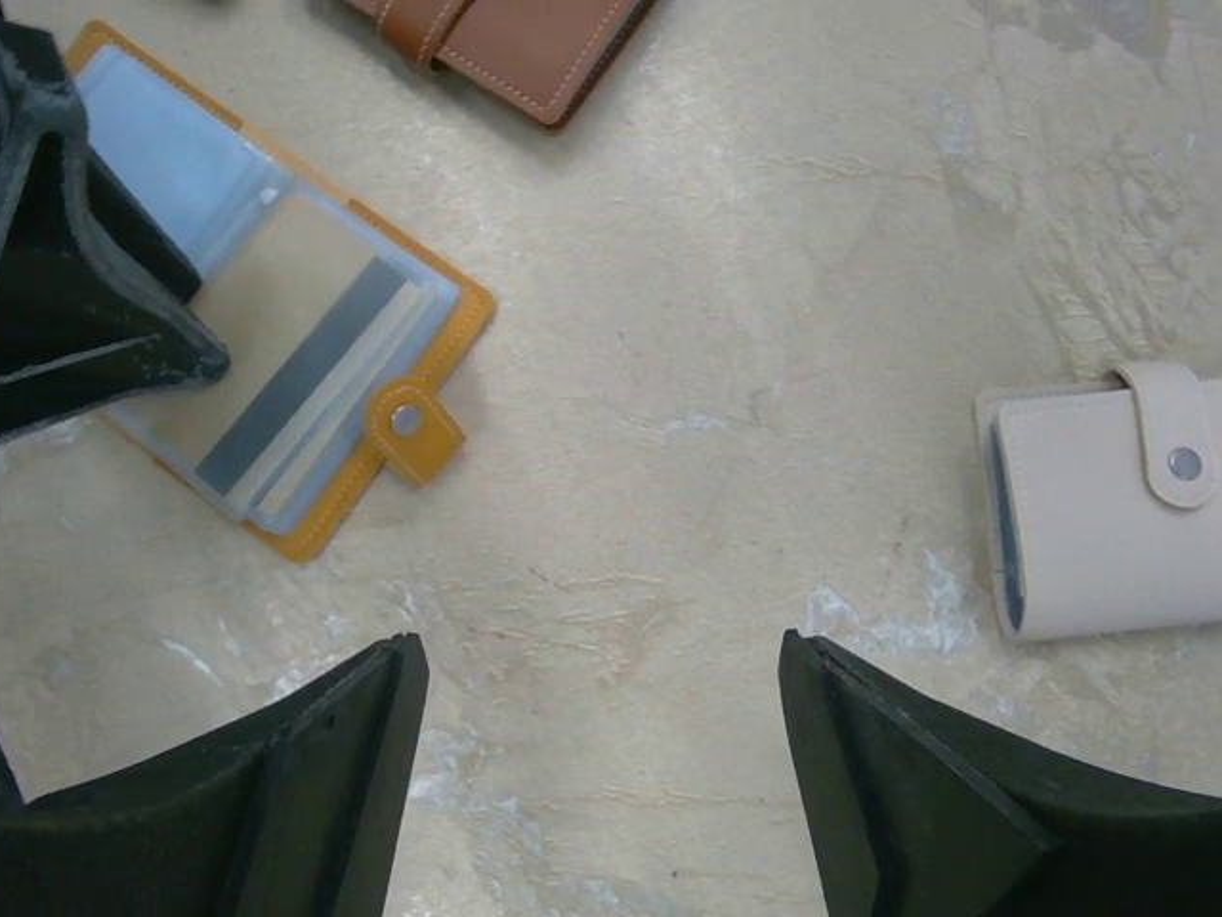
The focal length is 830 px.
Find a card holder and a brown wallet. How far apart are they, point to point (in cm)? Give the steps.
Card holder: pixel (1158, 472), depth ≈ 24.4 cm
Brown wallet: pixel (535, 48), depth ≈ 25.2 cm
Difference across the image ≈ 22.6 cm
Depth difference = 25.2 - 24.4 = 0.8 cm
Straight-line distance = √(difference across the image² + depth difference²) = √(22.6² + 0.8²) = 22.6 cm
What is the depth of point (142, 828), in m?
0.06
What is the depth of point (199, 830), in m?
0.07
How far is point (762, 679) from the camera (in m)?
0.26
